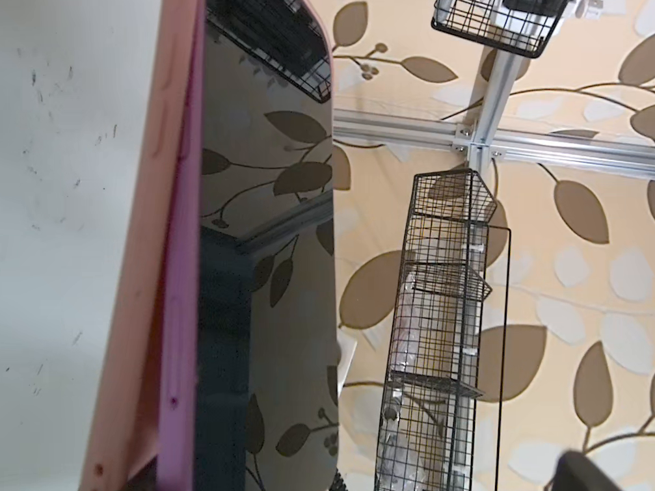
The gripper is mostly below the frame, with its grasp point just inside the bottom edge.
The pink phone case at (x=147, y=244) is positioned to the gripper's left.
